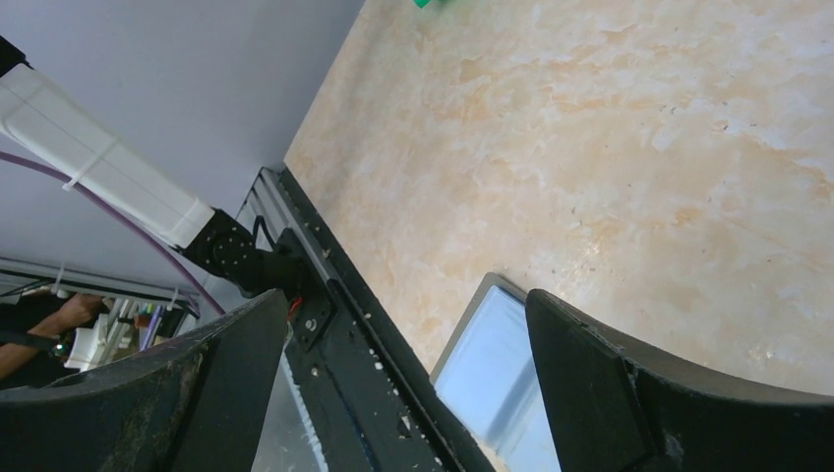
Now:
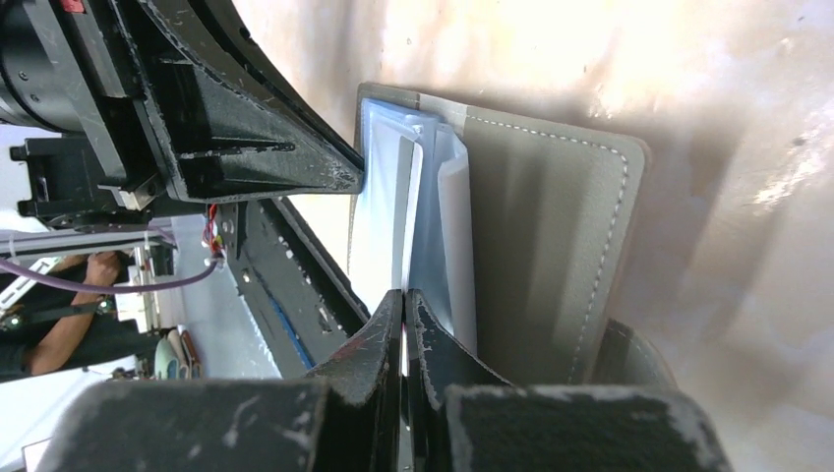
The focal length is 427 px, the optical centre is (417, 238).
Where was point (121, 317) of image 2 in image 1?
[68, 364]
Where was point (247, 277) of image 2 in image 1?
[315, 372]
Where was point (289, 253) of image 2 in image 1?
[379, 365]
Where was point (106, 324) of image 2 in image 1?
[45, 366]
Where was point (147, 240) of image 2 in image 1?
[173, 301]
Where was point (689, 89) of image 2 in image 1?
[723, 364]
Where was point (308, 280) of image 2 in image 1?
[395, 391]
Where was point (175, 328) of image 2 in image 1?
hidden
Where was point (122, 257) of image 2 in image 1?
[100, 301]
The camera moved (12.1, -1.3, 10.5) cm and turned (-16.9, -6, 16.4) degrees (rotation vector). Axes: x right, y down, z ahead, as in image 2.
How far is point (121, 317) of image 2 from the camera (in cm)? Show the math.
In image 1: (68, 364)
Lens distortion: small
Without the rotation = (68, 364) rotated by (16.9, 6, -16.4) degrees = (182, 306)
Shift in x = 182 - 121 = 61 px
Pixels from centre = 182 - 417 = -235 px
Depth = (focal length × move right - pixels from centre × move ahead) / shift = (427 × 12.1 - (-235) × 10.5) / 61 = (5166.7 - (-2467.5)) / 61 = 7634.2 / 61 = 125.2 cm
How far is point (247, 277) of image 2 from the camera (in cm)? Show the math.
In image 1: (315, 372)
Lens distortion: small
Without the rotation = (315, 372) rotated by (16.9, 6, -16.4) degrees = (387, 258)
Shift in x = 387 - 247 = 140 px
Pixels from centre = 387 - 417 = -30 px
Depth = (focal length × move right - pixels from centre × move ahead) / shift = (427 × 12.1 - (-30) × 10.5) / 140 = (5166.7 - (-315)) / 140 = 5481.7 / 140 = 39.2 cm
